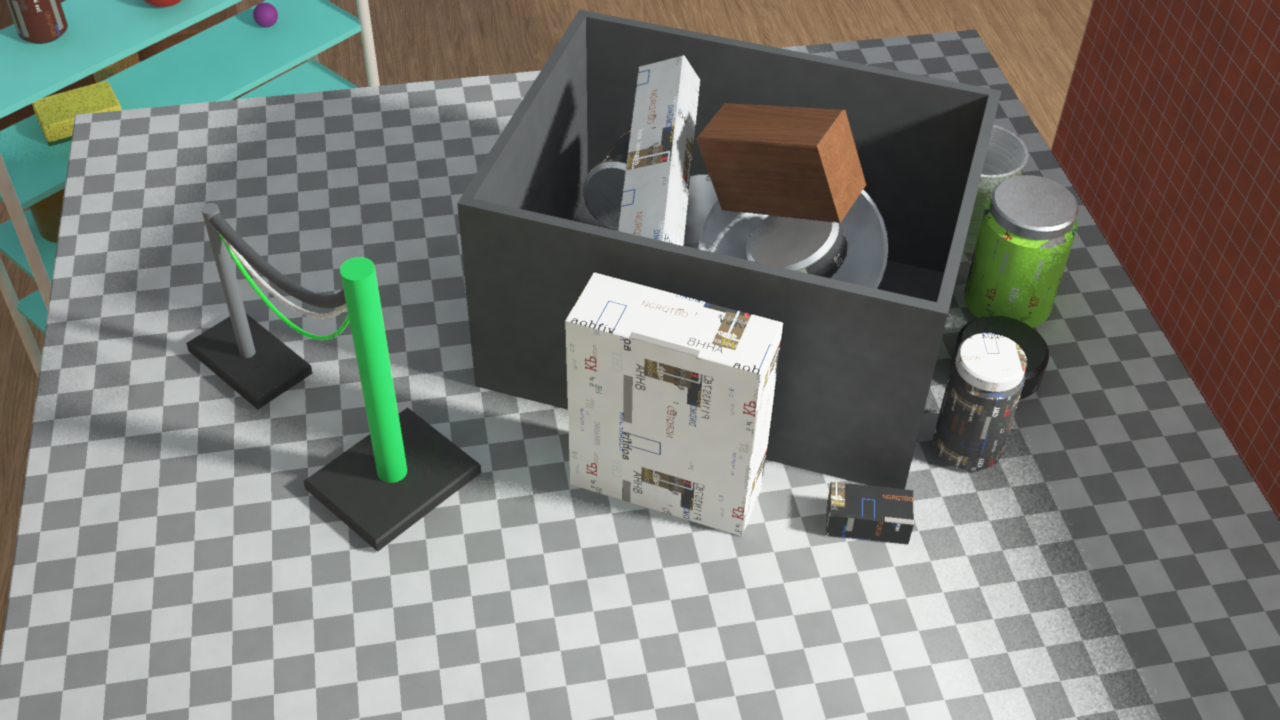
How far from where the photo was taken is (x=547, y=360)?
125.8cm

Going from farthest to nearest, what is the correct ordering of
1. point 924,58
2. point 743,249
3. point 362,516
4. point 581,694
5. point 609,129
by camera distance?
1. point 924,58
2. point 609,129
3. point 743,249
4. point 362,516
5. point 581,694

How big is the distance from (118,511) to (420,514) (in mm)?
258

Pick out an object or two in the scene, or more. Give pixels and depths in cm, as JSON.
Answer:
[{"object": "can", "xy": [799, 245], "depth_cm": 122.8}]

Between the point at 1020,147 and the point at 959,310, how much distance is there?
0.173 metres

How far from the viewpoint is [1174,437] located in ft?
4.221

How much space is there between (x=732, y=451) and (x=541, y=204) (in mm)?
353

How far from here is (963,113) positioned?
1.292 meters

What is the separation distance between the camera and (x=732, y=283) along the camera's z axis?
1.123 metres

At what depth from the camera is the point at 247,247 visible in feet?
3.884

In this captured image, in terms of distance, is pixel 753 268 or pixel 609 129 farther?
pixel 609 129

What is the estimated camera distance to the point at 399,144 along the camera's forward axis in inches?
61.41

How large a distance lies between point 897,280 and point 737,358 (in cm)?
40.6

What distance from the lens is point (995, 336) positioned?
120.3 cm

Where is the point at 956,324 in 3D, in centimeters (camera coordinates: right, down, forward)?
(30.7, -3.4, 138.2)

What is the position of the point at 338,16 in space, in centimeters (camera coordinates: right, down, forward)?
(-46.7, -53.3, 220.8)

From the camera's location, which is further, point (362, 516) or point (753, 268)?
point (362, 516)

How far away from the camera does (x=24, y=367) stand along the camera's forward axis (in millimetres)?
2473
